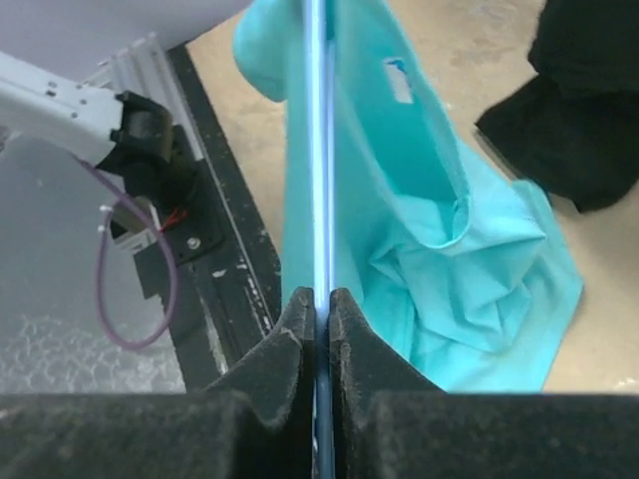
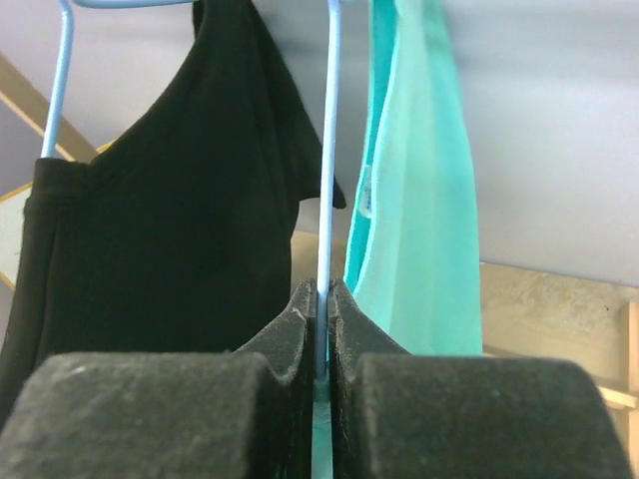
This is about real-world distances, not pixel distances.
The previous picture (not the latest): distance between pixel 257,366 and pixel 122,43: 823 mm.
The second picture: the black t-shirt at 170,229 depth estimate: 235 mm.
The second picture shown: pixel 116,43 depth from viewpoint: 460 mm.
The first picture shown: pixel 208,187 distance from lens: 657 mm.
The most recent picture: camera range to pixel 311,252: 674 mm.
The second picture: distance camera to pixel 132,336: 207 mm.
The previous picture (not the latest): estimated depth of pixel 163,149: 555 mm.
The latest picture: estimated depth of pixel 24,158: 645 mm.
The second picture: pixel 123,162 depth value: 199 mm.
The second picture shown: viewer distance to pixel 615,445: 30 mm.
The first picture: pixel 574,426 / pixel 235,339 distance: 553 mm.
